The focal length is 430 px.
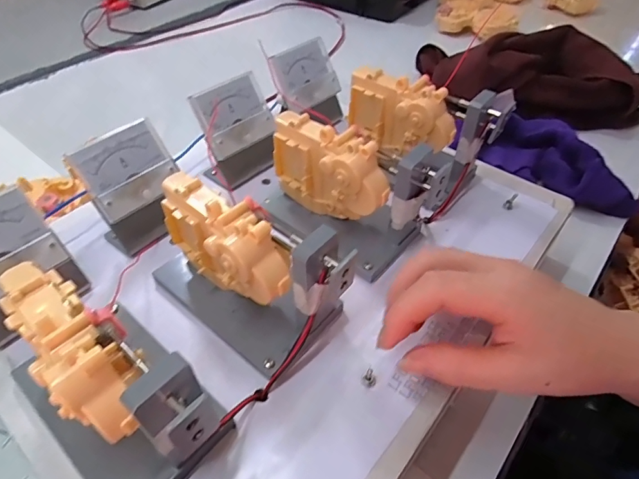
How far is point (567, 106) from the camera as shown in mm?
556

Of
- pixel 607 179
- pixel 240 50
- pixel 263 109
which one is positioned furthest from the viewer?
pixel 240 50

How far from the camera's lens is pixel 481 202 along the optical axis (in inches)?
14.42

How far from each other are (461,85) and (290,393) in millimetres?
472

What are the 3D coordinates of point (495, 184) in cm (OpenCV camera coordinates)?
(15.9, -5.0, 38.5)

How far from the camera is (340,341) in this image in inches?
10.78

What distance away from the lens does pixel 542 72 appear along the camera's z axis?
1.835 ft

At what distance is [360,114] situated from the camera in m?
0.38

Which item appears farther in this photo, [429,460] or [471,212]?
[471,212]

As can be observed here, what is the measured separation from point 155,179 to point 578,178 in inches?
16.61

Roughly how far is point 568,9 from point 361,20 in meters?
0.42

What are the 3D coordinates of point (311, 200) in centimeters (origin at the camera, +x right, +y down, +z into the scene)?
(-0.6, -3.1, 33.8)

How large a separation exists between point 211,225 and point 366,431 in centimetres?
14.5

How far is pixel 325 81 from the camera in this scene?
0.42 meters

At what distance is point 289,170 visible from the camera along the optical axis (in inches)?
13.29

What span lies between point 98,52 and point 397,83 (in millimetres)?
627

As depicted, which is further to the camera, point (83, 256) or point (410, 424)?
point (83, 256)

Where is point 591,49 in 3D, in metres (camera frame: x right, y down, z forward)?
(0.346, -0.242, 0.541)

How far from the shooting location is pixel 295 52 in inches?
15.94

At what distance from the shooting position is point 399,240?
0.32 meters

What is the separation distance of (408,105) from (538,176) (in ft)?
0.76

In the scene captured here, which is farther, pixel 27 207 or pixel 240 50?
pixel 240 50

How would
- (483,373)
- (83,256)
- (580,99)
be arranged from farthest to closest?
(580,99), (83,256), (483,373)
